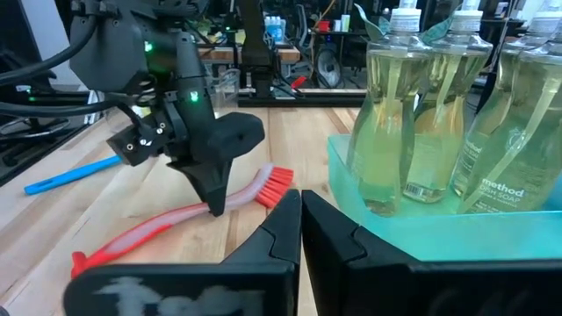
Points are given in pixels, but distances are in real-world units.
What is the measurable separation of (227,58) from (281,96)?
107.6cm

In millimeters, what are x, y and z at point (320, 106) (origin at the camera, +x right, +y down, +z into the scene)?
(105, -134, 738)

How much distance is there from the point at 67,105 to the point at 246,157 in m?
0.528

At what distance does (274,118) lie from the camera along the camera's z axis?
0.657 metres

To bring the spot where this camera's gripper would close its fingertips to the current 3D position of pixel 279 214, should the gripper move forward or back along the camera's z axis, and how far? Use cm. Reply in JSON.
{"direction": "back", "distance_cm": 2.6}

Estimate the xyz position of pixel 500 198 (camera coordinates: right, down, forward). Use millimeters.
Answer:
(219, 40, 283)

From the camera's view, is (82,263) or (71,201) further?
(71,201)

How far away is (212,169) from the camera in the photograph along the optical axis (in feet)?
0.963

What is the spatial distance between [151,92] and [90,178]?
23.5 cm

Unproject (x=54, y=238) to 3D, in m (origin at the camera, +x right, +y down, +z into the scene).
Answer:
(-0.244, 0.086, 0.306)

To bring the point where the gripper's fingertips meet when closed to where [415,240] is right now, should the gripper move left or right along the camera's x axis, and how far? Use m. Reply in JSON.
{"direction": "right", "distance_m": 0.111}

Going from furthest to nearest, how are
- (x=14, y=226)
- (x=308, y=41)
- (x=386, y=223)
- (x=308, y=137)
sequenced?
(x=308, y=41), (x=308, y=137), (x=14, y=226), (x=386, y=223)

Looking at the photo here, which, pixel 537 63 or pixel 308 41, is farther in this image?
pixel 308 41

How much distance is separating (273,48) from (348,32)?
453.3cm

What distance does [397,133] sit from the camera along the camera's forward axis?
299 mm

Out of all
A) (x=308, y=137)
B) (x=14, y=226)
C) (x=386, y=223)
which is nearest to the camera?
(x=386, y=223)

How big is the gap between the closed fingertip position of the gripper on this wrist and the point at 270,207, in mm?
259

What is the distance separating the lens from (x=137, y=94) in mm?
246

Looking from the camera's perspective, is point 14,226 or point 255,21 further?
point 255,21

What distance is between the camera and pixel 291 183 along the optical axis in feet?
1.362

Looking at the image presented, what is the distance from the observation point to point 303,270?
0.278 metres

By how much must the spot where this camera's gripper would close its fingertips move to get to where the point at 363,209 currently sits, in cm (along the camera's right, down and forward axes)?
(6.5, 2.8, 15.0)

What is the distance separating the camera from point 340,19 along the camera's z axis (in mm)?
4635

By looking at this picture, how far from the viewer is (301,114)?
0.686 meters

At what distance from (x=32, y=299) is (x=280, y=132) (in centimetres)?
43.3

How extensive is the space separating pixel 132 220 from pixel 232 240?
0.125m

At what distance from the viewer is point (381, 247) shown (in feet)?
0.208
